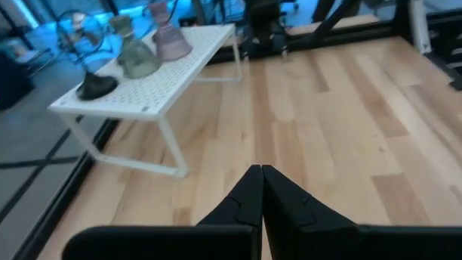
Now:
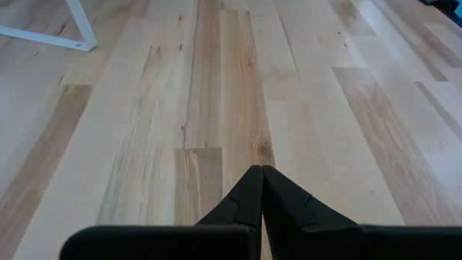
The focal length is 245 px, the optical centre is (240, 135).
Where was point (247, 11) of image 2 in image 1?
[294, 121]
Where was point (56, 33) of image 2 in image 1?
[160, 162]
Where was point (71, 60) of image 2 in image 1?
[173, 185]
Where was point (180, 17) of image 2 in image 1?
[243, 135]
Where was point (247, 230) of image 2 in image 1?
on the gripper
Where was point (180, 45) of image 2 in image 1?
[246, 164]
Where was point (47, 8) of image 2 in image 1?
[151, 139]
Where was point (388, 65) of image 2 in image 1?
[423, 166]
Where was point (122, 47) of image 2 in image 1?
[205, 170]
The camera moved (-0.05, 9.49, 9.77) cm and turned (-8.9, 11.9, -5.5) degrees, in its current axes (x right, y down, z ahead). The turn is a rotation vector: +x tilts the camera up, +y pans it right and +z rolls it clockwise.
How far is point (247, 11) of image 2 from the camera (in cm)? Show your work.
Match in image 1: (294, 121)
Lens distortion: small
With the camera's turn undone = (294, 121) rotated by (8.9, -11.9, 5.5) degrees = (246, 86)
Shift in y = 86 - 11 = 75 px
Pixels from centre = 86 - 135 = -49 px
Depth = (focal length · move down - pixels from centre · move ahead) / shift = (245 · 9.49 - (-49) · 9.77) / 75 = (2325.05 - (-478.73)) / 75 = 2803.78 / 75 = 37.4 cm
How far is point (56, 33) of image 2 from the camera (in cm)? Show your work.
Match in image 1: (160, 162)
Lens distortion: small
With the camera's turn undone = (160, 162) rotated by (8.9, -11.9, 5.5) degrees = (98, 113)
Shift in y = 113 - 33 = 80 px
Pixels from centre = 113 - 135 = -22 px
Depth = (focal length · move down - pixels from centre · move ahead) / shift = (245 · 9.49 - (-22) · 9.77) / 80 = (2325.05 - (-214.94)) / 80 = 2539.99 / 80 = 31.7 cm
